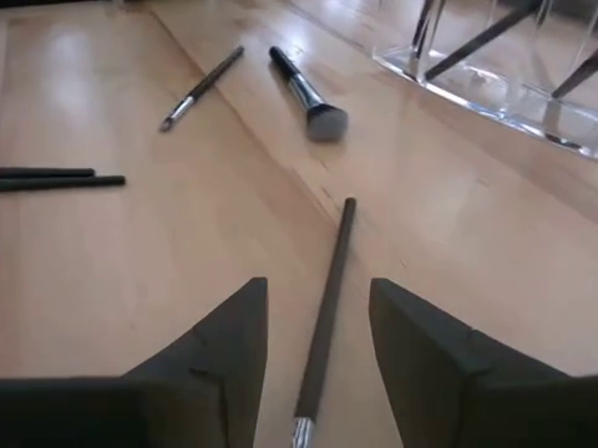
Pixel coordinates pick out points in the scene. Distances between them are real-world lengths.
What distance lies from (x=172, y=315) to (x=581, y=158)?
9.44 inches

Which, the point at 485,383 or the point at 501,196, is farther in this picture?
the point at 501,196

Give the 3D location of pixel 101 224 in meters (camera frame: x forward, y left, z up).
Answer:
(0.181, 0.091, 0.000)

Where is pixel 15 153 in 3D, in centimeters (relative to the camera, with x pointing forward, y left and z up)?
(22.4, 16.3, 4.0)

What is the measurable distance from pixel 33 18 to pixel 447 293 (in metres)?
0.505

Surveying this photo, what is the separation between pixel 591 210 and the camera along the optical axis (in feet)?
0.663

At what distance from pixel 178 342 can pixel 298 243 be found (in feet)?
0.369

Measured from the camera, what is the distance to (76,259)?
0.541 ft

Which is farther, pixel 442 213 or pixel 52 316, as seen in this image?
pixel 442 213

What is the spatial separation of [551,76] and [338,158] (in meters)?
0.221

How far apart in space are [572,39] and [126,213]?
17.43 inches

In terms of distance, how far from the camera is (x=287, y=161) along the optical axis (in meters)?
0.227

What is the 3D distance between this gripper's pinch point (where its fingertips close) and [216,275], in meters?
0.066

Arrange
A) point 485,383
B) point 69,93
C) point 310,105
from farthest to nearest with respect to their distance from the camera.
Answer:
point 69,93 → point 310,105 → point 485,383

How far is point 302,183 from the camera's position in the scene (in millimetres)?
211

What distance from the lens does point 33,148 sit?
0.229 m

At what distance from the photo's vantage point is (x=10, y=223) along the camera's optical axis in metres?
0.180

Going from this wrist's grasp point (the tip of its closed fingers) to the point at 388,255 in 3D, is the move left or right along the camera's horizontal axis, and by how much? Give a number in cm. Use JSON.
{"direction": "right", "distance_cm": 3.1}

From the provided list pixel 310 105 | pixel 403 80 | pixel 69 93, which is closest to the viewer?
pixel 310 105

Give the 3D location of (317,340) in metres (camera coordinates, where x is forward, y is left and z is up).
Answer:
(0.139, -0.006, -0.040)

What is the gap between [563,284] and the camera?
16.5 centimetres

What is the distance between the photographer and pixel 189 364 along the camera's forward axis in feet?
0.196

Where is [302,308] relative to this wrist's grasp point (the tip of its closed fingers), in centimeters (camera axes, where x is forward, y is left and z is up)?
(4.2, 0.6, -1.3)

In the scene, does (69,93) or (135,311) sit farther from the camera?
(69,93)

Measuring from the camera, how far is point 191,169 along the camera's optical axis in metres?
0.217

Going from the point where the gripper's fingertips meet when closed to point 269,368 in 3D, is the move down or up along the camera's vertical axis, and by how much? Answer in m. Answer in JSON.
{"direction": "down", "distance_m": 0.029}
